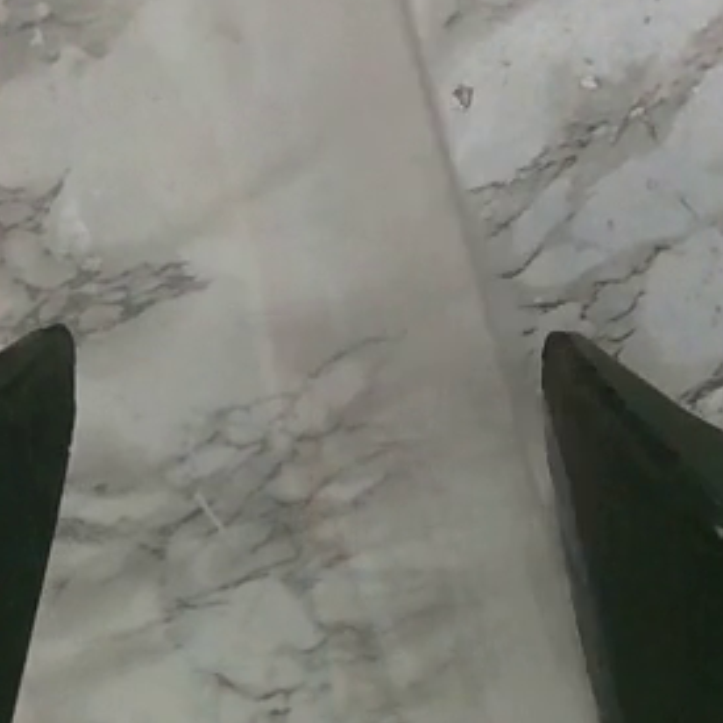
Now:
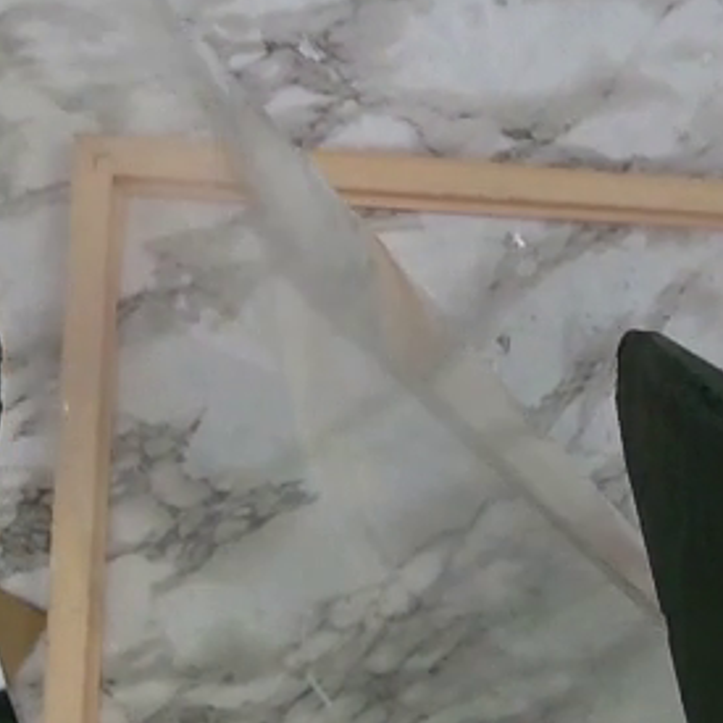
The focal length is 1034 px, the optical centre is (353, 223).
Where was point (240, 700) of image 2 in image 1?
[115, 515]
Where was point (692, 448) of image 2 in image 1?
on the gripper
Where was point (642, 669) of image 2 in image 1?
hidden
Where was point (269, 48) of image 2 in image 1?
out of view
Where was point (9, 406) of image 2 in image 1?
out of view
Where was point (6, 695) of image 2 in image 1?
out of view
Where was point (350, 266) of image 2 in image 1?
out of view
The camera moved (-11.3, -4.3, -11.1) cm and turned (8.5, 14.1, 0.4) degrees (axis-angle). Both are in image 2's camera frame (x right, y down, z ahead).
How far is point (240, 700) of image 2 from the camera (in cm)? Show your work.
Same point in image 1: (115, 515)
Lens distortion: small
Without the rotation = (115, 515) rotated by (-8.5, -14.1, -0.4) degrees = (-197, 732)
Shift in x = -197 − 240 = -437 px
Pixels from centre = -197 − 353 = -550 px
Depth = (focal length × move right − pixels from centre × move ahead) / shift = (1034 × (-11.3) − (-550) × (-11.1)) / (-437) = (-11684.2 − 6105) / (-437) = -17789.2 / (-437) = 40.7 cm
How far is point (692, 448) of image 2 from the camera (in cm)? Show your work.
Same point in image 1: it moves with the camera, so can't triangulate
Depth by eye ≈ 11.6 cm
